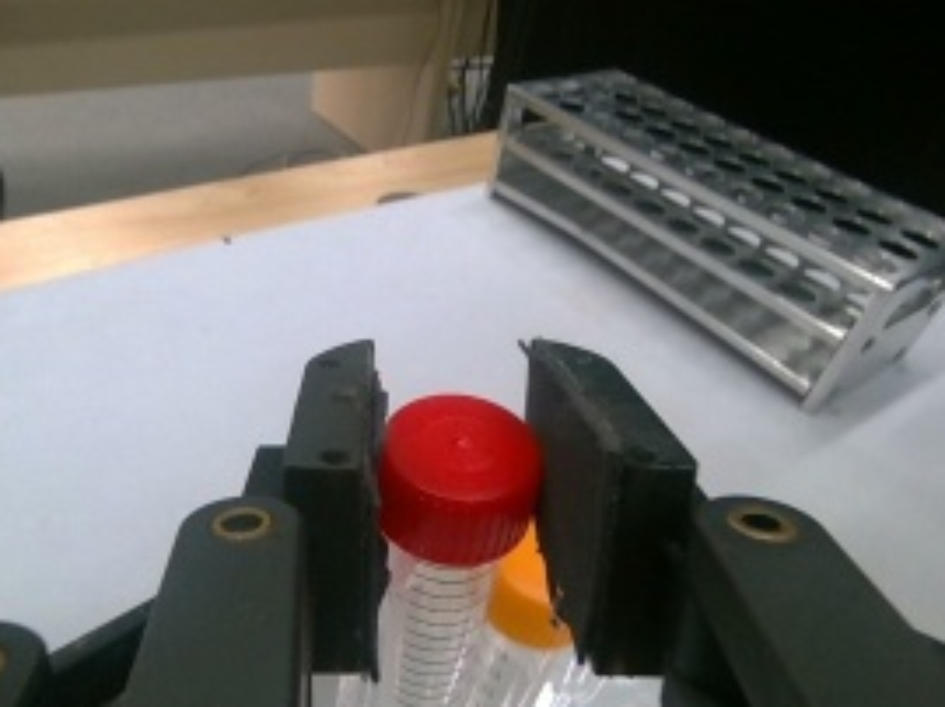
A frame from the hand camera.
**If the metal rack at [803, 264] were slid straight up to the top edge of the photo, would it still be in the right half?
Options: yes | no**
yes

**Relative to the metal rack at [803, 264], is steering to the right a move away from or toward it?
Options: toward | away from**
toward

